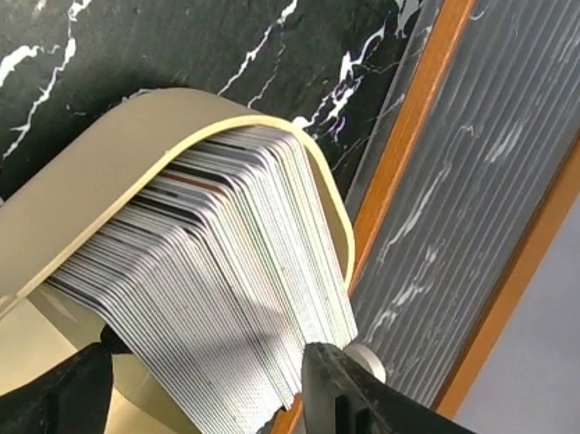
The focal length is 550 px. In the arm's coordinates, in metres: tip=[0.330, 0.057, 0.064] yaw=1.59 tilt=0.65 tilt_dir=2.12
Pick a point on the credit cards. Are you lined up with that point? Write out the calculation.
Credit cards: at (207, 298)
Where the gripper would land if it went straight down: (206, 350)
Gap right in the picture ~ -0.002 m
Gap up in the picture ~ 0.020 m
Picture right, in the arm's axes = (cos(yaw), sin(yaw)) = (cos(1.59), sin(1.59)) = (-0.019, 1.000)
Picture up, in the arm's axes = (-sin(yaw), cos(yaw)) = (-1.000, -0.019)
Move = gap right * picture right + gap up * picture up = -0.002 * (-0.019, 1.000) + 0.020 * (-1.000, -0.019) = (-0.020, -0.002) m
Target = tip + move = (0.330, 0.057) + (-0.020, -0.002) = (0.310, 0.055) m
Distance to move = sqrt((-0.020)**2 + (-0.002)**2) = 0.02010 m
Lined up (within 0.02 m)? 0.02010 >= 0.02, so no
